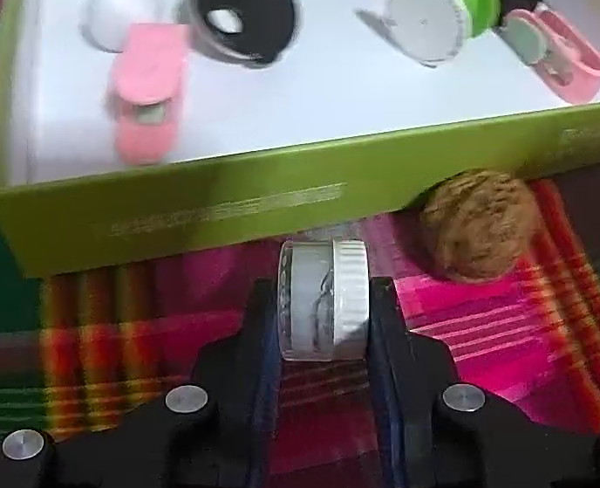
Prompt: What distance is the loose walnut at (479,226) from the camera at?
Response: The loose walnut at (479,226) sits about 5.0 inches away.

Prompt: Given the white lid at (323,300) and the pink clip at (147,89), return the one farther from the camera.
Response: It would be the pink clip.

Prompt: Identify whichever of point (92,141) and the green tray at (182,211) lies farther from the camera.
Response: It's point (92,141).

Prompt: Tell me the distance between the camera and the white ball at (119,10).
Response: It's about 6.1 inches away.

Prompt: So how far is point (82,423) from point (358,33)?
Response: Approximately 6.4 inches.

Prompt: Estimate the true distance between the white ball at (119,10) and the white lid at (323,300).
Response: About 4.6 inches apart.

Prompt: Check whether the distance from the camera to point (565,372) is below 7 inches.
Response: Yes.

